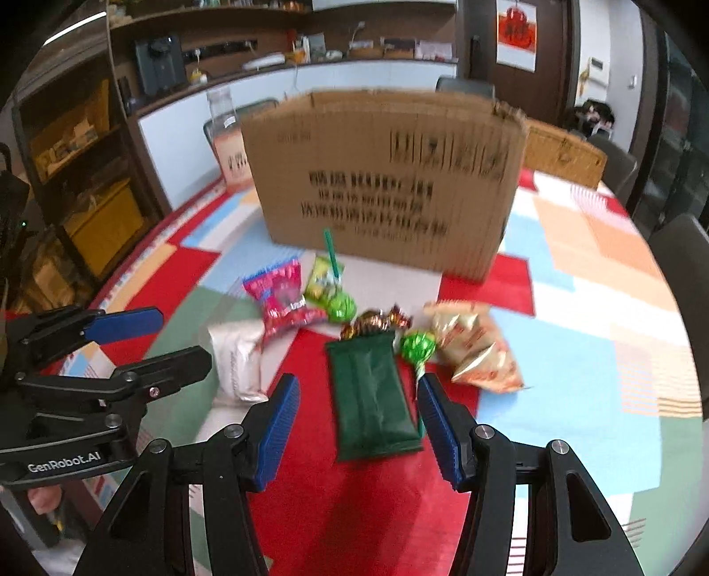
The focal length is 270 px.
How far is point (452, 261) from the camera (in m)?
0.232
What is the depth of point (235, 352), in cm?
16.7
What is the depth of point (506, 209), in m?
0.172
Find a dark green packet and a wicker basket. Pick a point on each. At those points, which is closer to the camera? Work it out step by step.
Dark green packet: at (375, 425), depth ≈ 16.1 cm
Wicker basket: at (555, 153), depth ≈ 38.2 cm
Depths: 16.1 < 38.2
Closer: dark green packet
